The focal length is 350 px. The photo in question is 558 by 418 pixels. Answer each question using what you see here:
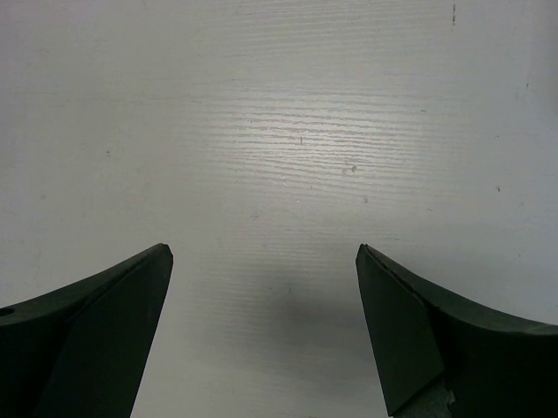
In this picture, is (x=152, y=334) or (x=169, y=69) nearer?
(x=152, y=334)

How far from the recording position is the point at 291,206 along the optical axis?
0.240 metres

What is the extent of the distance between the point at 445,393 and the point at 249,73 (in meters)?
0.225

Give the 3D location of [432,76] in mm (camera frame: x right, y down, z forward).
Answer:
(98, -85, 221)

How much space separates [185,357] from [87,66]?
236 mm

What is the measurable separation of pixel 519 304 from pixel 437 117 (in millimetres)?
128

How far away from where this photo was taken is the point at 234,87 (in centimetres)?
24.6

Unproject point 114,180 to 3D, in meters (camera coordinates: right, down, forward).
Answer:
(-0.127, -0.022, 0.266)

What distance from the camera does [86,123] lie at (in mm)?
269

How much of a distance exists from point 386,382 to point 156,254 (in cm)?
9.3

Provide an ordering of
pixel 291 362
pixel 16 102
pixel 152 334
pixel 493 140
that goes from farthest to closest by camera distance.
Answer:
1. pixel 16 102
2. pixel 291 362
3. pixel 493 140
4. pixel 152 334

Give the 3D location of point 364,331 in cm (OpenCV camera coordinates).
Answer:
(5.8, 8.3, 23.2)

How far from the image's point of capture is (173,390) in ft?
0.851

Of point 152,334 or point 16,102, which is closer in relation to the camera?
point 152,334

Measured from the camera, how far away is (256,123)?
244mm

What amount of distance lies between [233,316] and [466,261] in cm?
16.2

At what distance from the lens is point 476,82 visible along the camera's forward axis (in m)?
0.216

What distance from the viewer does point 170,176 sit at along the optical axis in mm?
257

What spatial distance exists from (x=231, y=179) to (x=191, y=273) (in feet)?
0.248

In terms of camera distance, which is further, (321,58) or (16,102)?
(16,102)

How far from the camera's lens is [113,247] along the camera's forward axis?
267mm

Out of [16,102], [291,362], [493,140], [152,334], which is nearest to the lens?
[152,334]

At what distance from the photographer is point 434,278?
22.3 centimetres
